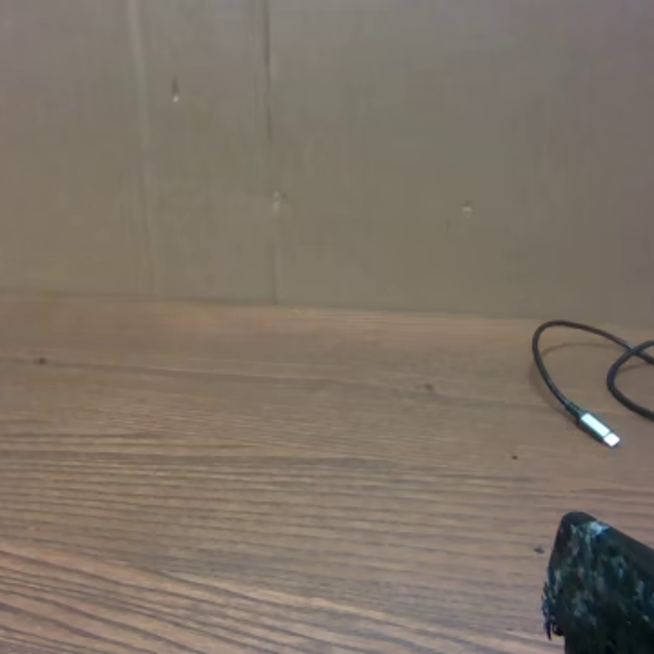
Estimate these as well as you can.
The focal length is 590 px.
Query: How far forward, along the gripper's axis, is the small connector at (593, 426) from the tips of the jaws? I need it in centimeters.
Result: 27.8
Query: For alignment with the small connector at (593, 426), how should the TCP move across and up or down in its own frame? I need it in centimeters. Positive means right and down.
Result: [+22.9, +16.7]
